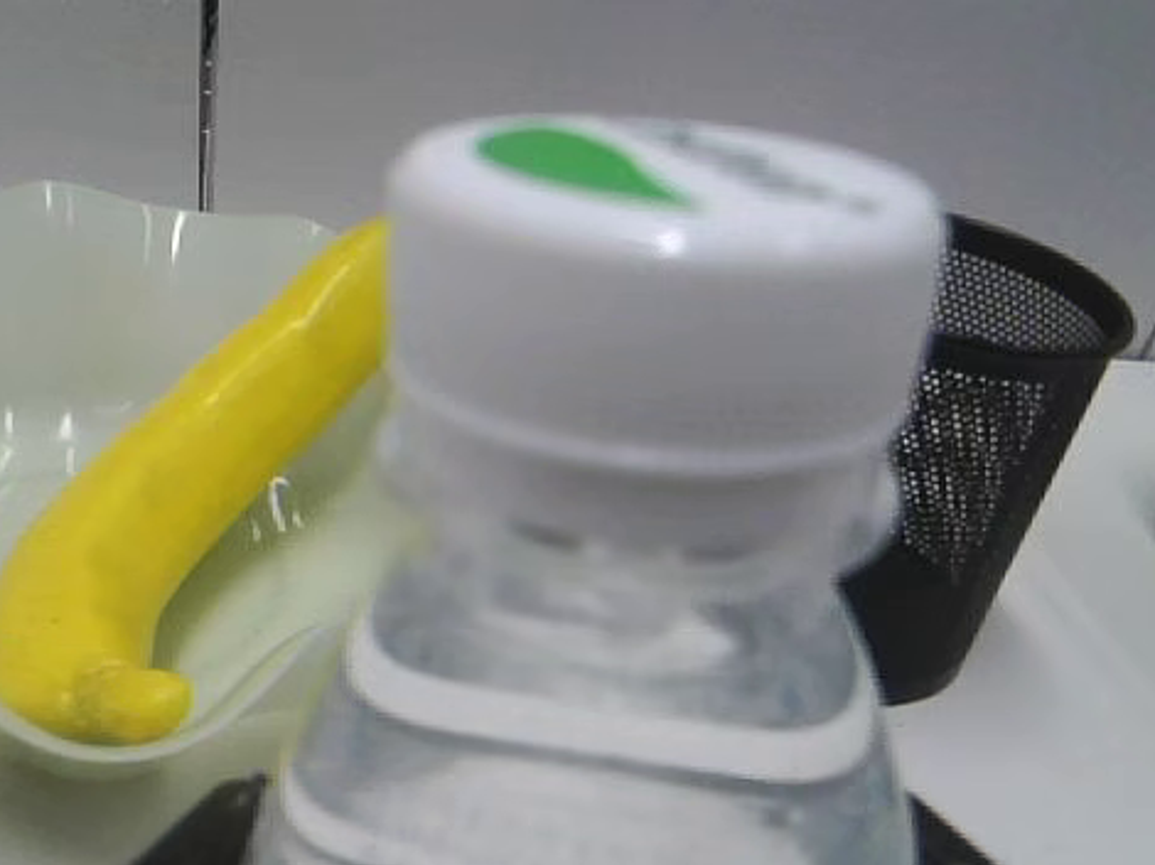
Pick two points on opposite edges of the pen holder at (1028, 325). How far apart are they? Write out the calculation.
Actual size ≈ 11.4 cm
Opposite edges: (918, 699), (1050, 248)
Apparent size = √((1050 - 918)² + (699 - 248)²) = 470 px
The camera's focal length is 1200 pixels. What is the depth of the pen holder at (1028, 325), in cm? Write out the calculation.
Distance = focal length × actual size / apparent size = 1200 × 11.4 / 470 = 29.1 cm
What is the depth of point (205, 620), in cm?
28.2
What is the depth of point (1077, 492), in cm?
40.8
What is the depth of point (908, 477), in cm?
26.7
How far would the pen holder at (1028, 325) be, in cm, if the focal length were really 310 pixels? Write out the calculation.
Distance = focal length × actual size / apparent size = 310 × 11.4 / 470 = 7.5 cm
